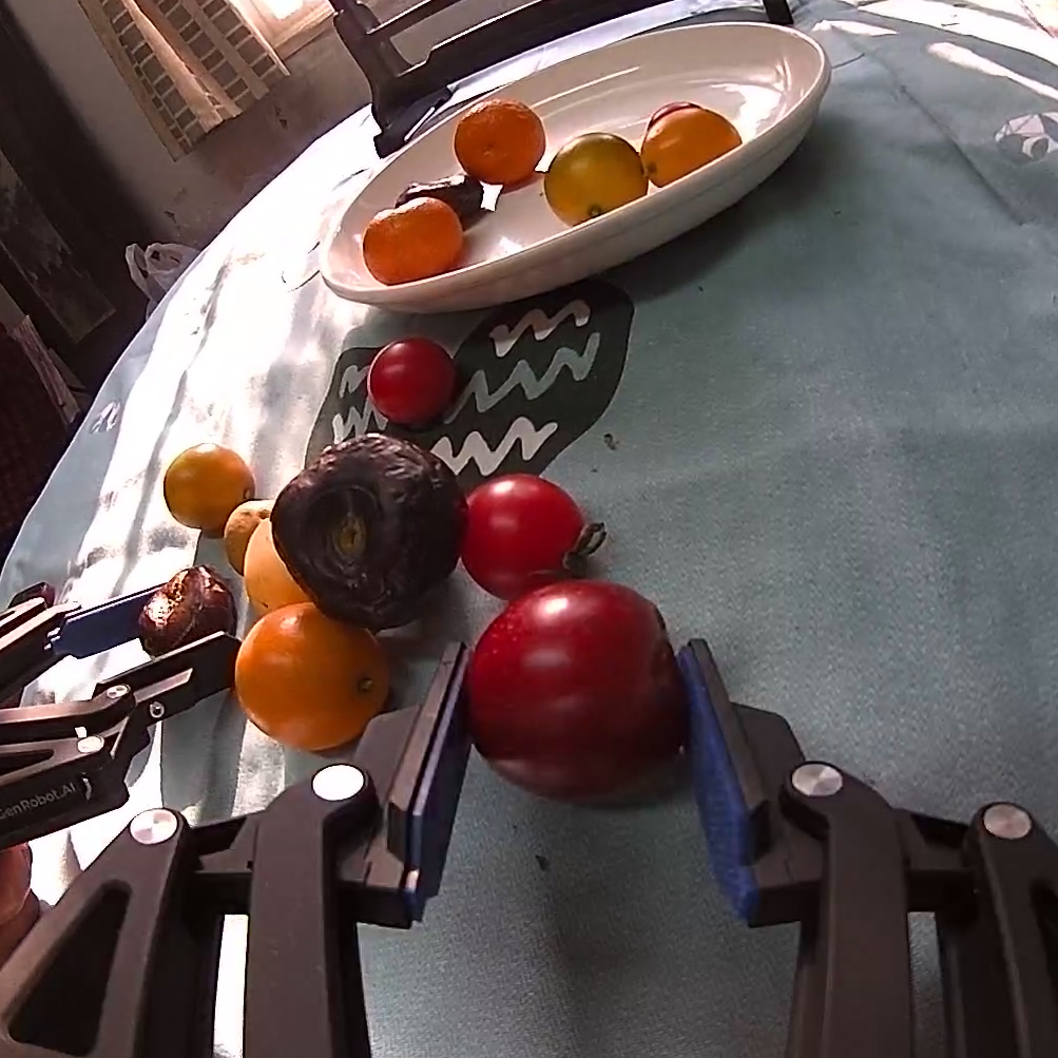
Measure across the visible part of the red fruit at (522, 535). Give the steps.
True span ≈ 2.9 cm
Edge pixels: (477, 582), (564, 492)
Apparent span = √((564 - 477)² + (582 - 492)²) = 125 px
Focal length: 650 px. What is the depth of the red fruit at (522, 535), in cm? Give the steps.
Distance from the camera = focal length × true span / apparent span = 650 × 2.9 / 125 = 15.1 cm
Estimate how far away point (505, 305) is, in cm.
24.5
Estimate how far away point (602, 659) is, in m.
0.103
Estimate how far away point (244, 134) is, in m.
1.166
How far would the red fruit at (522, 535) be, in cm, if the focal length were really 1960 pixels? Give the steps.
Distance from the camera = focal length × true span / apparent span = 1960 × 2.9 / 125 = 45.5 cm
